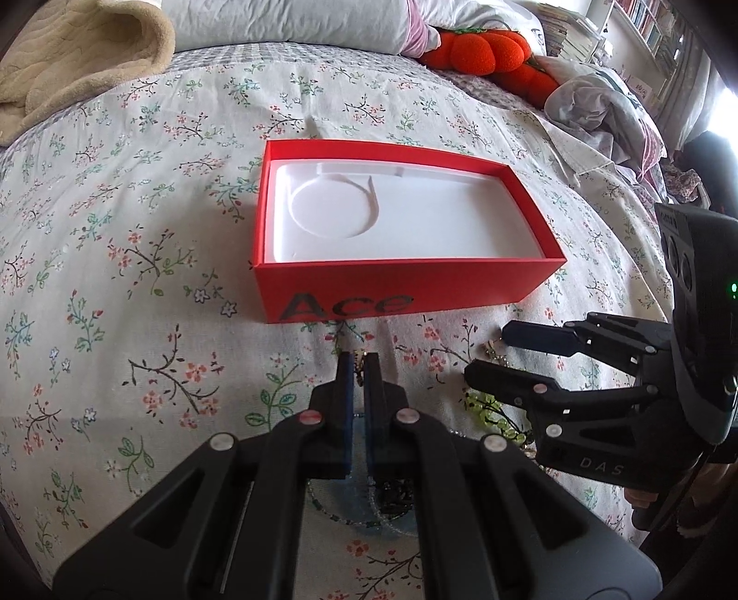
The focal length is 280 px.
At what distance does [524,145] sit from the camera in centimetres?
39.0

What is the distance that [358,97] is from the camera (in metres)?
0.31

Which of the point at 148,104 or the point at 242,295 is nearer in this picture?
the point at 242,295

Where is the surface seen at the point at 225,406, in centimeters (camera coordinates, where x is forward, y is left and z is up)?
(12.2, 6.5, -5.7)

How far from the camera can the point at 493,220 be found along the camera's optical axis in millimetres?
173

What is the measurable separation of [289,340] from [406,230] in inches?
3.52

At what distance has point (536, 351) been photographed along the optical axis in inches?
6.12

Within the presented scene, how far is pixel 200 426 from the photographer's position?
113mm

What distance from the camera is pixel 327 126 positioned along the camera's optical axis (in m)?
0.28

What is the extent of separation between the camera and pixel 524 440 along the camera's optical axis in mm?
131

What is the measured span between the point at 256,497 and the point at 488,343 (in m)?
0.16

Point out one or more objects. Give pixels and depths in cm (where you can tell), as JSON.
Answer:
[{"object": "open red box", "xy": [396, 289], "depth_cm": 13.7}, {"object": "blue-grey bead necklace", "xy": [365, 513]}]

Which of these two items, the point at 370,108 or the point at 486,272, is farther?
the point at 370,108

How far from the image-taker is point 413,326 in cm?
16.5

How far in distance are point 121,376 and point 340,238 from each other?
0.470 ft

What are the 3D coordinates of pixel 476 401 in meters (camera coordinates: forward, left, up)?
(0.143, -0.068, -0.062)

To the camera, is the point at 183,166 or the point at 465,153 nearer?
the point at 183,166

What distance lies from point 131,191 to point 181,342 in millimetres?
158
